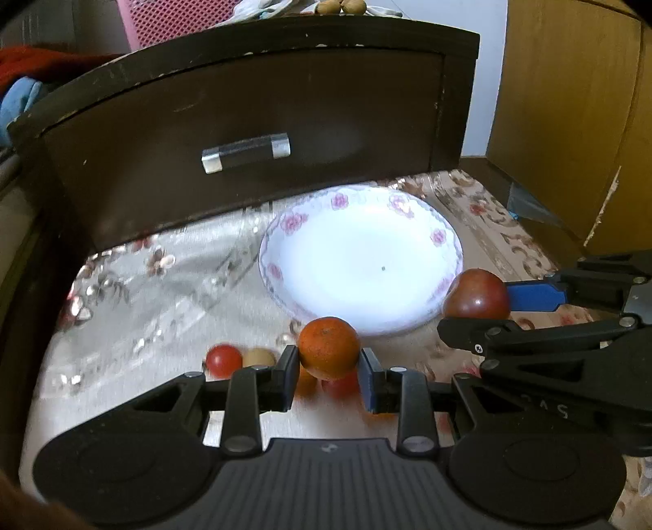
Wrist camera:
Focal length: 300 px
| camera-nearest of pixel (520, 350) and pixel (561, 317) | Pixel (520, 350) |
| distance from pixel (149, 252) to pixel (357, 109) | 280 millimetres |
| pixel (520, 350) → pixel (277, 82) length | 285 millimetres |
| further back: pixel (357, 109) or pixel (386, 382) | Pixel (357, 109) |
